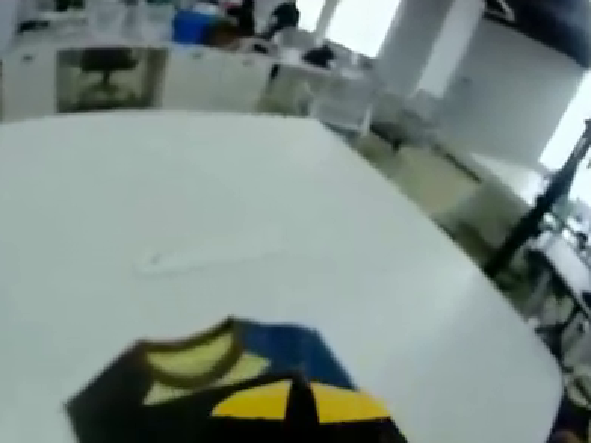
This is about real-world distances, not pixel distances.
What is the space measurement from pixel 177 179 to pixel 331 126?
179.9 cm

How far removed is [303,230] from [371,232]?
0.166m

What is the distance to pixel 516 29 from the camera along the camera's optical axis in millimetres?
3329

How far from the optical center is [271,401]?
8.8cm

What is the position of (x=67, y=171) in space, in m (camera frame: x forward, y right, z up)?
(0.509, -0.445, 0.108)

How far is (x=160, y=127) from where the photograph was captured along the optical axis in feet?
2.494

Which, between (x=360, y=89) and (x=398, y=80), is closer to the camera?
(x=360, y=89)

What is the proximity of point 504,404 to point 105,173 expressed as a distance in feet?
2.790

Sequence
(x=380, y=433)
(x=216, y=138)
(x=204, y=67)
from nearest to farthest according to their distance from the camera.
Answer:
(x=380, y=433), (x=216, y=138), (x=204, y=67)

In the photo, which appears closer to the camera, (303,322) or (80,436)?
(80,436)

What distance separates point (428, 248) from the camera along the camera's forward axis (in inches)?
27.92

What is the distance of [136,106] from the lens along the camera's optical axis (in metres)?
2.542

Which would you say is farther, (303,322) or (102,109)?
(102,109)

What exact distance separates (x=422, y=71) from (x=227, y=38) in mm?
2706

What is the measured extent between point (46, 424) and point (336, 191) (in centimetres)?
72.3

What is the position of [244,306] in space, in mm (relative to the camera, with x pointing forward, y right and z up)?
(422, -70, -114)

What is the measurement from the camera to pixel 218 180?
25.32 inches

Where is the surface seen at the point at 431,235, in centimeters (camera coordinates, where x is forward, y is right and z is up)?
(76.6, 34.5, -3.0)

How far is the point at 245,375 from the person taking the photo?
1.103 ft

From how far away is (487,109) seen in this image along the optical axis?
4021 millimetres

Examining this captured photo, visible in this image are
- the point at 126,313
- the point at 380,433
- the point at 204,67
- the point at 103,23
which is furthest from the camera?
the point at 204,67

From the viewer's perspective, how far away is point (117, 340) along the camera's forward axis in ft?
1.030

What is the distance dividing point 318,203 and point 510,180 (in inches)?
76.90
